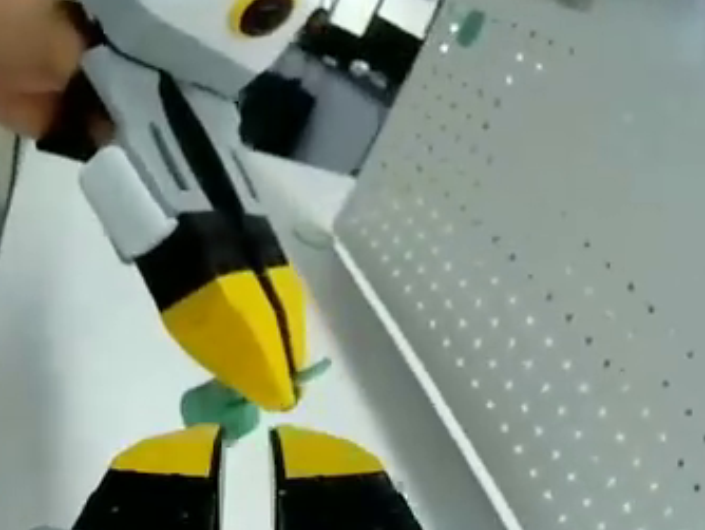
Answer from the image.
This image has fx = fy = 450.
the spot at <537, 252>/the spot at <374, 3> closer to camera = spot at <537, 252>
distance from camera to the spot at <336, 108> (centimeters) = 245
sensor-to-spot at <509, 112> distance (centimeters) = 38
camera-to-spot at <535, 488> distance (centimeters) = 32
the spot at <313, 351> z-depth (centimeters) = 39
